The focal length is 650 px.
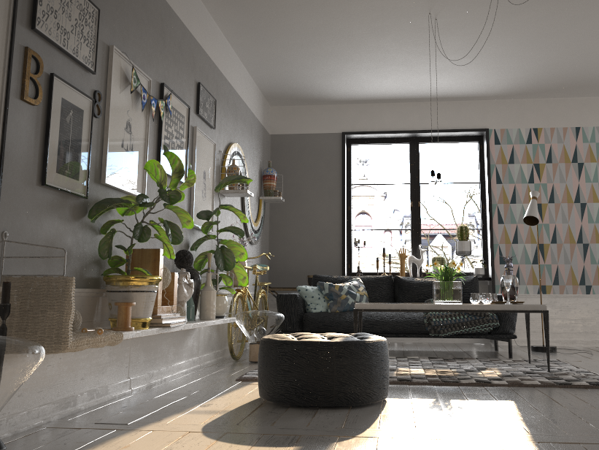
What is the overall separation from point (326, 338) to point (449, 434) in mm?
1006

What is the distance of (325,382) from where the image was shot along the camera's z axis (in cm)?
331

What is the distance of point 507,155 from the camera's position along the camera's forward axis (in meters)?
7.87

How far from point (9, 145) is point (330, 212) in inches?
222

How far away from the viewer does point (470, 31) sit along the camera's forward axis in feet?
19.2

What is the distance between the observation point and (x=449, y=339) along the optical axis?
26.2 feet

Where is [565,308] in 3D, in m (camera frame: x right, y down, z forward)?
(3.12, 0.98, 7.58)

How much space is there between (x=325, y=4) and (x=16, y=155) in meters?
3.35

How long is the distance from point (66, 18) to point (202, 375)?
104 inches

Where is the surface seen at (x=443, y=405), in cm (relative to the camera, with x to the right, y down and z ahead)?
(76, 95, 346)

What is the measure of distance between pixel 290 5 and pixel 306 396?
343cm

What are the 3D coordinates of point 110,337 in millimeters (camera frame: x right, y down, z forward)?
(-846, 502, 2958)

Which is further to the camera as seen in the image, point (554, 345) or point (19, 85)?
point (554, 345)

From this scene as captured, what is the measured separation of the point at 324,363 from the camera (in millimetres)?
3321

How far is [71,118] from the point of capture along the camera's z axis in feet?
10.4

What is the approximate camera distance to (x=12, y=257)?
2.66 meters

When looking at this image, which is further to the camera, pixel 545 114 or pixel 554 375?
pixel 545 114

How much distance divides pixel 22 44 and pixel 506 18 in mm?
4261

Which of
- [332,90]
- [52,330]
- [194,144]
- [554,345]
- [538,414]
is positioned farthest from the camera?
[332,90]

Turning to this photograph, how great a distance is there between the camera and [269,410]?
10.9ft

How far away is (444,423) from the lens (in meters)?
2.96

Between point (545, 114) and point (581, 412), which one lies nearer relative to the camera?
point (581, 412)

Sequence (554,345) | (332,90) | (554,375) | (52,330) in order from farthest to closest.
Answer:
(332,90)
(554,345)
(554,375)
(52,330)
